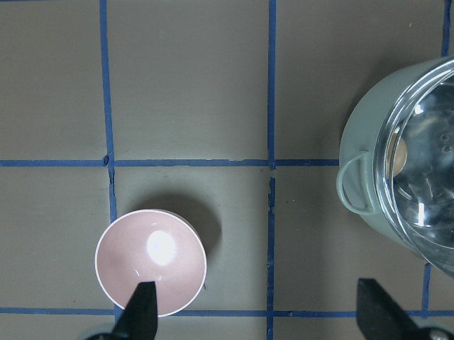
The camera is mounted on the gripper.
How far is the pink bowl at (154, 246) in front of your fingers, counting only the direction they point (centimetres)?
32.8 centimetres
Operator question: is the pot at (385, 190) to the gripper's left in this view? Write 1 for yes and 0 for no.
0
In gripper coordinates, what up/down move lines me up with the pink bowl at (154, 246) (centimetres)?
down: 9.4 centimetres
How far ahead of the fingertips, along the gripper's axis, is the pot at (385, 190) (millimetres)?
198 millimetres
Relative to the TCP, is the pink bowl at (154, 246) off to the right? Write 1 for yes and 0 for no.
0
